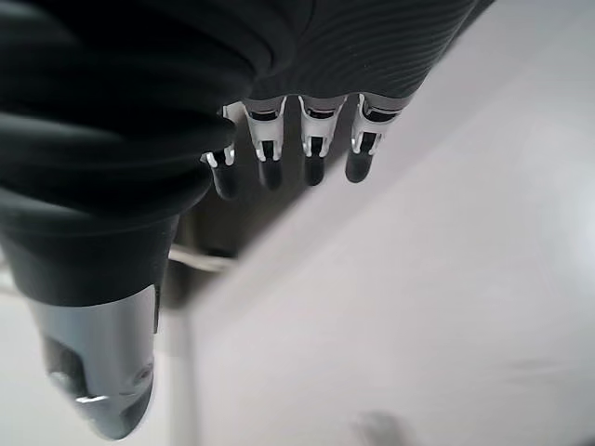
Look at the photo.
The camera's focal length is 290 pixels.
Please verify whether the lens is less than 2 meters from the spot at [310, 190].
(1) Yes
(2) No
1
